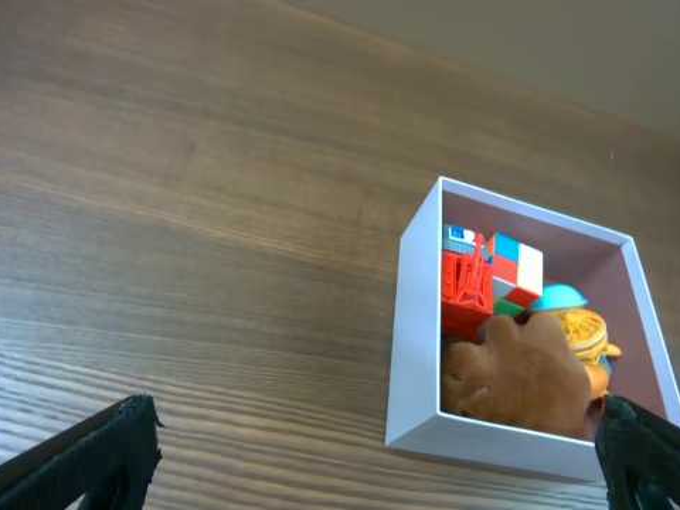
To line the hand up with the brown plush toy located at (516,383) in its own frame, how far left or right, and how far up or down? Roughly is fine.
You'd move 9 cm to the right and 14 cm down.
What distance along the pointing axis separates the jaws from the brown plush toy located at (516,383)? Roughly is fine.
Approx. 17 cm.
